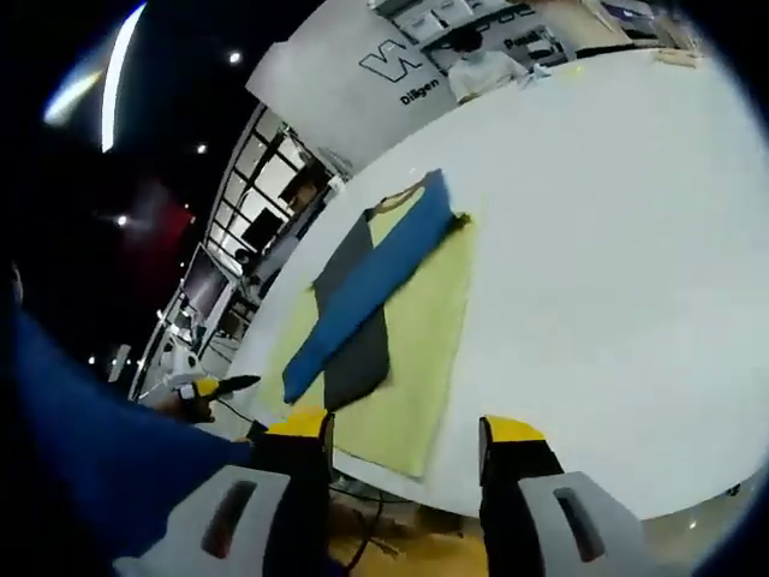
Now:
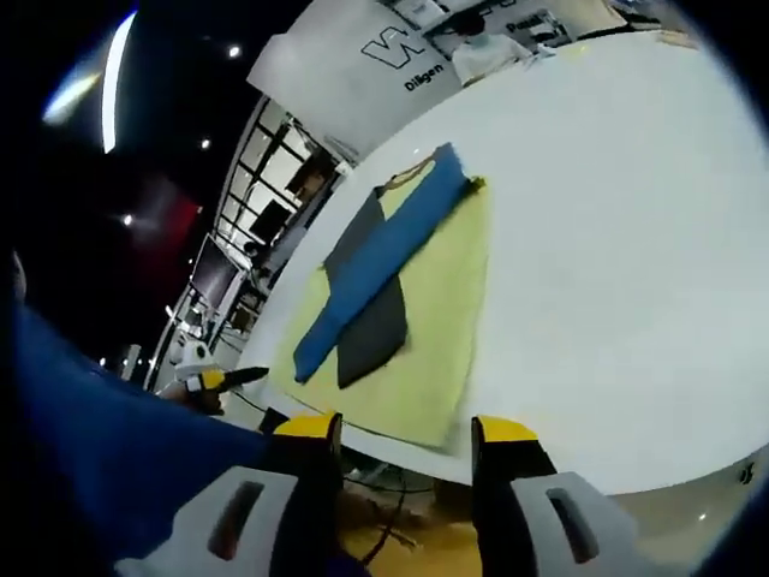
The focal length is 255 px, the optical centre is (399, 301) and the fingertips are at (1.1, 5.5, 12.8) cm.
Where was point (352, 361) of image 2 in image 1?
[338, 386]
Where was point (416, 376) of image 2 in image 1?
[397, 408]
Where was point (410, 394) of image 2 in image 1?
[392, 425]
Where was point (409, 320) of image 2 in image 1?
[391, 354]
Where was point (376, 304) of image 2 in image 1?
[363, 332]
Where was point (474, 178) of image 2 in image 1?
[460, 214]
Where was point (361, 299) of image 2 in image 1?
[347, 328]
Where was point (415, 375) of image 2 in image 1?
[397, 407]
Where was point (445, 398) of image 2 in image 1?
[424, 430]
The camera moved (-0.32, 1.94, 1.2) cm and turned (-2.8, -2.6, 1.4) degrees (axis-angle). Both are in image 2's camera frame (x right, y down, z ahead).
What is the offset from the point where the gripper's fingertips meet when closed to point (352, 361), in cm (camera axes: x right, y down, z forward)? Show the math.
In image 1: (338, 386)
Lens distortion: too large to triangulate
Estimated depth ≈ 23.2 cm
Right of the camera ≈ -4.4 cm
Down from the camera ≈ 5.6 cm
From the fingertips = (right, down, depth) - fingertips = (-4.4, 5.6, 23.2) - (1.1, 5.5, 12.8) = (-5.5, 0.1, 10.4) cm
Between the fingers? no
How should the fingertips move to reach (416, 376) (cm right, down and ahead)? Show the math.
In image 1: (397, 408)
Lens distortion: too large to triangulate
Estimated depth ≈ 16.9 cm
Right of the camera ≈ 1.1 cm
Down from the camera ≈ 5.2 cm
From the fingertips = (right, down, depth) - fingertips = (1.1, 5.2, 16.9) - (1.1, 5.5, 12.8) = (0.0, -0.3, 4.1) cm
Between the fingers? no
